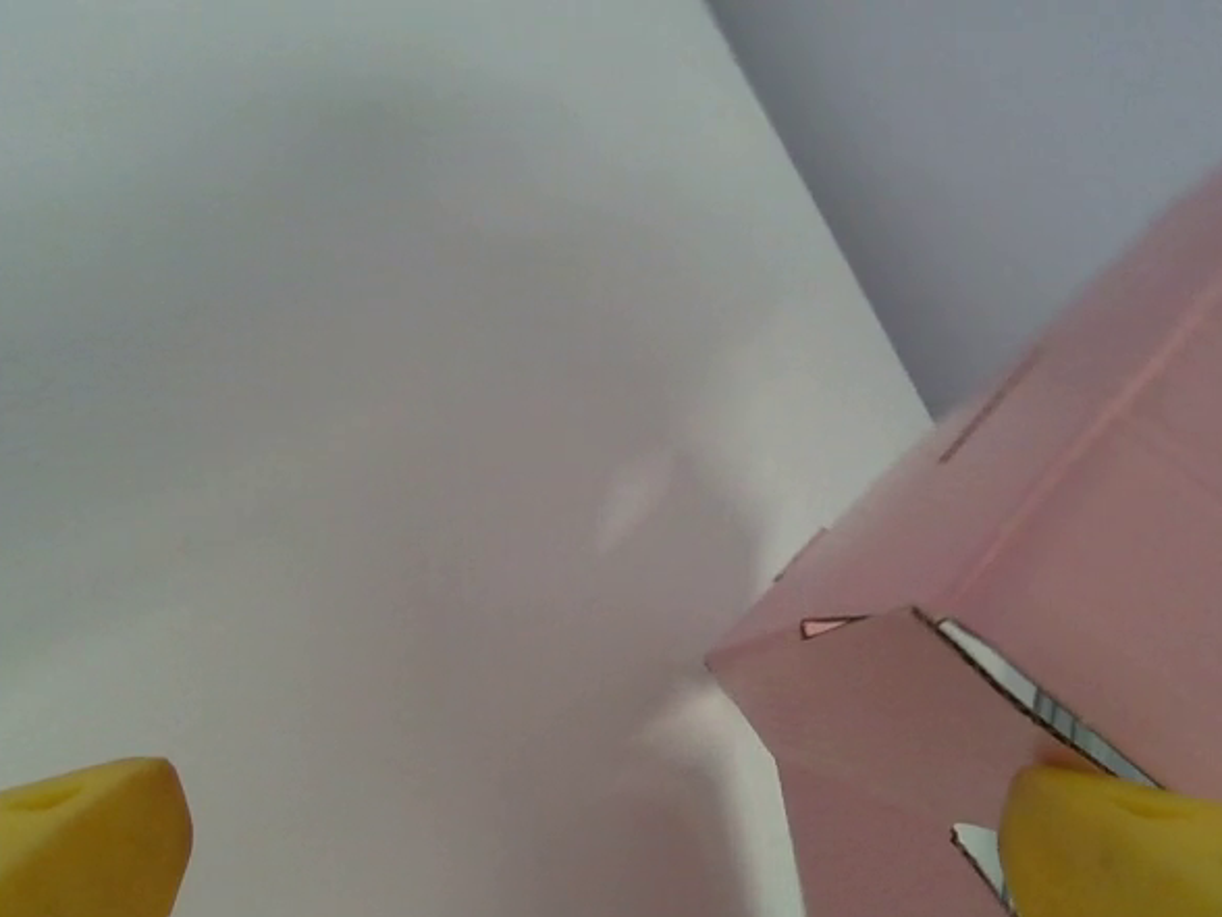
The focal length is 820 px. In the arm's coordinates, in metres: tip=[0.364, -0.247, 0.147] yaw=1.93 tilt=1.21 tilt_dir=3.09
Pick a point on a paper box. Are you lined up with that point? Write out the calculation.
Paper box: pixel (1079, 518)
Where the gripper would land if it went straight down: (158, 896)
Gap right in the image ≈ 0.036 m
Gap up in the image ≈ 0.033 m
Image right, in the arm's axes = (cos(yaw), sin(yaw)) = (cos(1.93), sin(1.93)) = (-0.352, 0.936)
Image up, in the arm's axes = (-sin(yaw), cos(yaw)) = (-0.936, -0.352)
Move = gap right × image right + gap up × image up = 0.036 × (-0.352, 0.936) + 0.033 × (-0.936, -0.352) = (-0.044, 0.022) m
Goal = tip + move = (0.364, -0.247) + (-0.044, 0.022) = (0.320, -0.225) m
Length of the move = √((-0.044)² + 0.022²) = 0.049 m
Lined up (within 0.02 m)? 0.049 ≥ 0.02, so no
